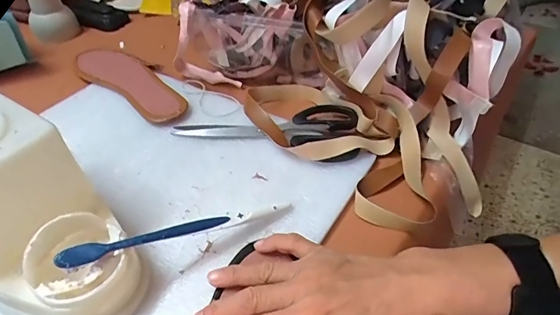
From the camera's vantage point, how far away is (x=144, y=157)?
42.2 cm

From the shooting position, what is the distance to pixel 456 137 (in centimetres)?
41.5

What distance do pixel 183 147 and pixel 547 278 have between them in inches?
13.34

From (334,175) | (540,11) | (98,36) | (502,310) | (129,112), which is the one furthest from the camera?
(540,11)

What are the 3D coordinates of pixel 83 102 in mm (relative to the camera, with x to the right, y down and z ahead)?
(-239, -67, 491)

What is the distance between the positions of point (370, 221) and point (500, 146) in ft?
3.801

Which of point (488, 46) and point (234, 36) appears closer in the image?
point (488, 46)

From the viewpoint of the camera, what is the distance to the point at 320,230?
362 millimetres

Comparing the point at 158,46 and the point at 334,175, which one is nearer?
the point at 334,175

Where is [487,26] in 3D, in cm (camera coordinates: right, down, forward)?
(19.4, -12.2, 37.7)

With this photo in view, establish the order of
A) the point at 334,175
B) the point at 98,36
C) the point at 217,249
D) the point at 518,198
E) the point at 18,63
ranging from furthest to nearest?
the point at 518,198
the point at 98,36
the point at 18,63
the point at 334,175
the point at 217,249

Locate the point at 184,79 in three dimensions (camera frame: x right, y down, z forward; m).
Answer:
(-0.125, -0.102, 0.530)

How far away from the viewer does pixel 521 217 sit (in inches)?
48.46

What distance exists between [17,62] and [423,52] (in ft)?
1.654

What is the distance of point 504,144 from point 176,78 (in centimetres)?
119.3

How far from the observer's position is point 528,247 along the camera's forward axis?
0.266 meters

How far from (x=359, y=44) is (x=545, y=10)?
4.892ft

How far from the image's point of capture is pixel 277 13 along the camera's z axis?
1.369 ft

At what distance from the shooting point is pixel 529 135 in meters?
1.341

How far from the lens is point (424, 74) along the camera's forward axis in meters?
0.385

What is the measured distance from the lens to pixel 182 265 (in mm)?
332

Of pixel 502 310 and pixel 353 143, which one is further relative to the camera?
pixel 353 143

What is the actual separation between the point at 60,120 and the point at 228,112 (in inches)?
7.64
